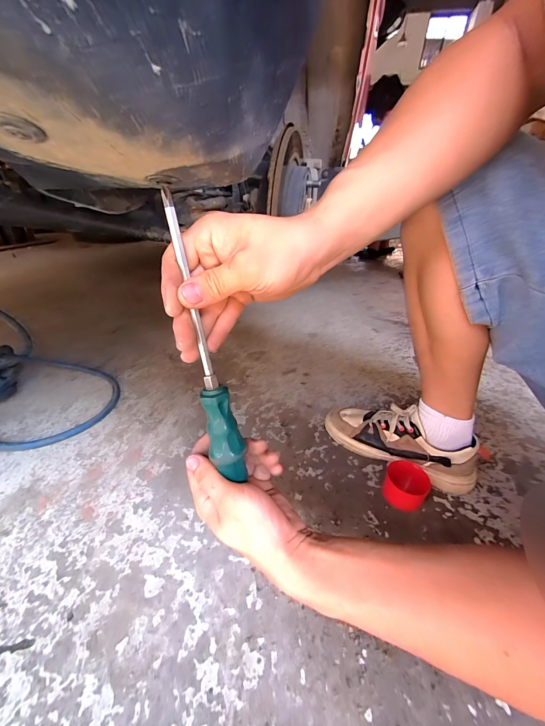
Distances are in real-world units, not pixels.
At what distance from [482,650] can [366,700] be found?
0.201 meters

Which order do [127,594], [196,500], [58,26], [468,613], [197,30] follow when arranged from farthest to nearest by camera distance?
[127,594] → [196,500] → [468,613] → [197,30] → [58,26]

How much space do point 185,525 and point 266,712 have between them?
0.213 metres

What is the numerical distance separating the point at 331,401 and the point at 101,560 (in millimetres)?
514

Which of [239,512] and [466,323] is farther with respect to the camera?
[466,323]

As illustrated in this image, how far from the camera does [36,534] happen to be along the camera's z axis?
399 mm

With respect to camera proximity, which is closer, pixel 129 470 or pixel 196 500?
pixel 196 500

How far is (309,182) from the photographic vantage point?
1.653ft

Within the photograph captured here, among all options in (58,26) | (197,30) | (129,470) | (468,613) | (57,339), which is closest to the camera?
(58,26)

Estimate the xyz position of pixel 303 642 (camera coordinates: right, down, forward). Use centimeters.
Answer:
(3.5, 31.2, 31.5)

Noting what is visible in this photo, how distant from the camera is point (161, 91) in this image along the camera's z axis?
0.405ft

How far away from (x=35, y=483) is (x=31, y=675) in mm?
260

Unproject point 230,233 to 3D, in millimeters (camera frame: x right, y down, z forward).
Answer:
(-29, -91, 199)

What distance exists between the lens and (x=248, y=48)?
5.35 inches

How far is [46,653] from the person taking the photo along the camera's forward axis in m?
0.298

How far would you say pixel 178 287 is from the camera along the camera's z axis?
0.201 meters

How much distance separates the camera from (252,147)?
0.599ft

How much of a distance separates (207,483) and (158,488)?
0.282m

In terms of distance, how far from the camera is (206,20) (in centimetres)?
11.6

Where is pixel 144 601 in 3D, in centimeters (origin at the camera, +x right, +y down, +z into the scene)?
(-15.3, 28.6, 34.0)

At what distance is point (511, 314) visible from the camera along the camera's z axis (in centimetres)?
32.1

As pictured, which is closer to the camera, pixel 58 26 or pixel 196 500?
pixel 58 26

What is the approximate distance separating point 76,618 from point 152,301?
3.824ft
